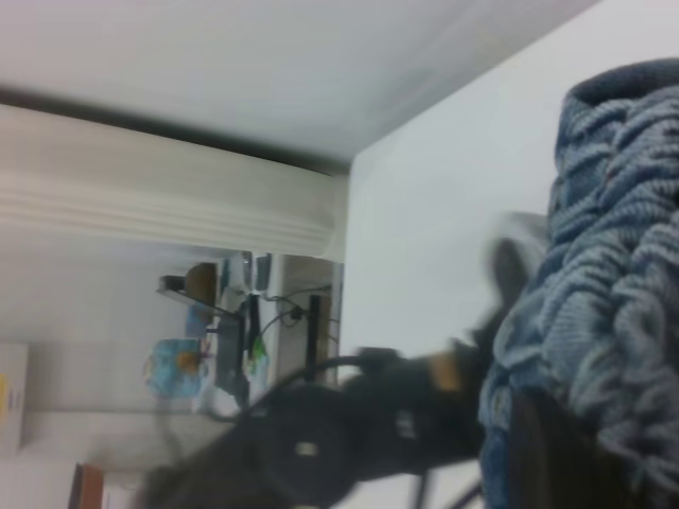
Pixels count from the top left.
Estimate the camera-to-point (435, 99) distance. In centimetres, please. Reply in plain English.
Roughly 76.1 centimetres from the viewpoint.
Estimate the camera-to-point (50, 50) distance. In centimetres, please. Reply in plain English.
Roughly 75.5 centimetres from the viewpoint.
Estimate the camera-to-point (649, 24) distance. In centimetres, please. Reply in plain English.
Roughly 43.5 centimetres from the viewpoint.
